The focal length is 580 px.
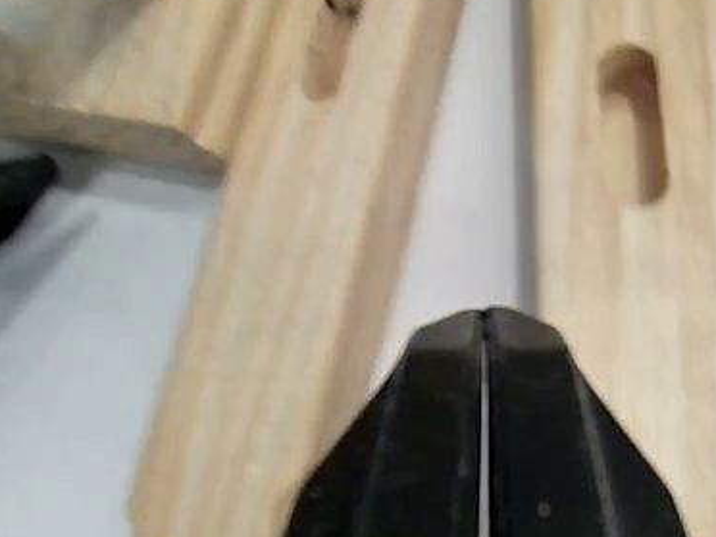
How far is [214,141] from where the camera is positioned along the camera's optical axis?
0.145 meters

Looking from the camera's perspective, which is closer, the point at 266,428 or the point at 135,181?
the point at 266,428

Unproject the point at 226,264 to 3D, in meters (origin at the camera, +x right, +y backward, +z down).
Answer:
(-0.027, -0.133, -0.001)

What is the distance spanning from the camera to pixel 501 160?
5.14 inches

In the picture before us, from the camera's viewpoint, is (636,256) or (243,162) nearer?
(636,256)

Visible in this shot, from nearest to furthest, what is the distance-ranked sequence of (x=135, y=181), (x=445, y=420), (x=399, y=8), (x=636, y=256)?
(x=445, y=420) < (x=636, y=256) < (x=399, y=8) < (x=135, y=181)

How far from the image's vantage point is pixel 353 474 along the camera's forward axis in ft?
0.209

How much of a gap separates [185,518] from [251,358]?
0.033m

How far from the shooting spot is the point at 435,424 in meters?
0.066

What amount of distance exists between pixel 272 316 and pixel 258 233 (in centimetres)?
1.9

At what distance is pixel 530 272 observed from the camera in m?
0.120

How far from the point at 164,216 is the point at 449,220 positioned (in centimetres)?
7.9

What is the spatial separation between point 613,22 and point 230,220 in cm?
9.2

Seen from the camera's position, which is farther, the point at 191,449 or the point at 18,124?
the point at 18,124

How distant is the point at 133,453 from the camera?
146 millimetres

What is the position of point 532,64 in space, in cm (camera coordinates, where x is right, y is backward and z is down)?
(3.8, -12.7, -4.5)

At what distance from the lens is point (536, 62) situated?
0.412 ft

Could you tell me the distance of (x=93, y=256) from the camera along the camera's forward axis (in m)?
0.173

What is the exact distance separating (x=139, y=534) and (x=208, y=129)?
8.7 cm

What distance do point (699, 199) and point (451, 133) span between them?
0.059 metres

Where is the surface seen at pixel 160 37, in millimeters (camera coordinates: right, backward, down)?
(-44, -149, -52)

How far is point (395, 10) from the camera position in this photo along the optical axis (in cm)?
13.2

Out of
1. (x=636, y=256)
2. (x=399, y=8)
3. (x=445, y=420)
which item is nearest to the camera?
(x=445, y=420)
